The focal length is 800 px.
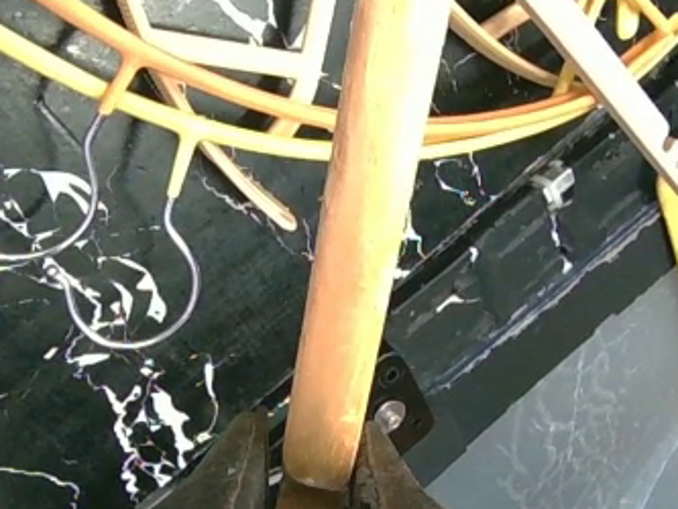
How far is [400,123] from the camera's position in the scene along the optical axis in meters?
0.112

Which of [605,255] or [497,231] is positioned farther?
[605,255]

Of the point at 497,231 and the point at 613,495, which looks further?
the point at 613,495

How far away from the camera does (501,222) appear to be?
1.356 ft

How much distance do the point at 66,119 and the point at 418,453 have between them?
26.7cm

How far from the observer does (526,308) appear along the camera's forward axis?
0.447 metres

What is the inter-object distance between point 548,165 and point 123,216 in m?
0.228

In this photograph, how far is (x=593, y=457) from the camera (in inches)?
21.54

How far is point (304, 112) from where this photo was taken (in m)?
0.291

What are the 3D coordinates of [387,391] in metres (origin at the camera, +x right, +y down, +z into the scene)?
(0.025, 0.072, 0.411)

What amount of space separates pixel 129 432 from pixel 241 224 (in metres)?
0.102

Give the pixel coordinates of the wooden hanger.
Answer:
[365, 210]

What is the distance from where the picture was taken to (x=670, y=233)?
47.4 cm

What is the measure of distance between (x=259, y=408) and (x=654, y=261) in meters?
0.265

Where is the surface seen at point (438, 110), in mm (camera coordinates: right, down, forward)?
(44, -62, 359)

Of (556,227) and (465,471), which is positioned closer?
(556,227)

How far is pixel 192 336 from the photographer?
336 millimetres

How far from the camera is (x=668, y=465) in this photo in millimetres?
612
